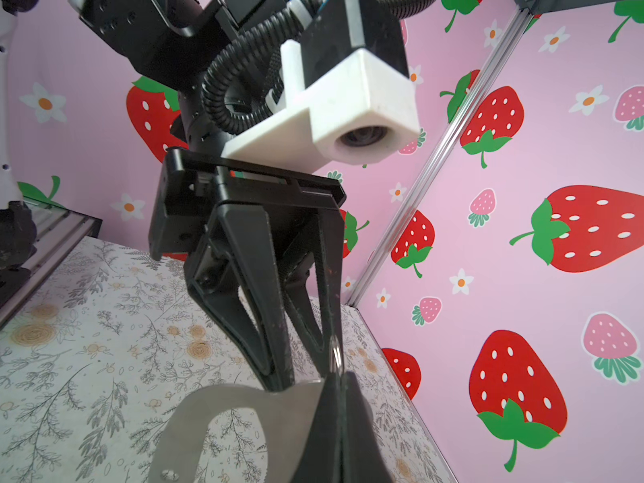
(1) Depth estimate for the spot at column 518, row 15, please. I need it in inches.
Solution: About 27.6in
(2) Along the viewing direction, how far away is the spot at column 440, row 101, in inches?
Solution: About 29.9in
(3) Looking at this photo, what's the depth of the spot at column 318, row 229, in inches?
Solution: About 5.8in
(4) Tell me the distance from the viewpoint to the spot at column 612, row 404. I need it in inches.
Solution: About 15.3in
(5) Along the viewing direction, how far away is the spot at column 157, row 165, in inches?
Solution: About 24.9in
(6) need distance the spot at column 522, row 211 to the spot at column 318, row 229
I need it in inches.
Solution: About 25.0in
(7) Given the spot at column 522, row 211 and the spot at column 42, row 273, return the one farther from the camera.
Solution: The spot at column 522, row 211
(8) Determine the distance from the spot at column 612, row 404 to the spot at column 518, row 15. I need it in inches.
Solution: About 35.1in
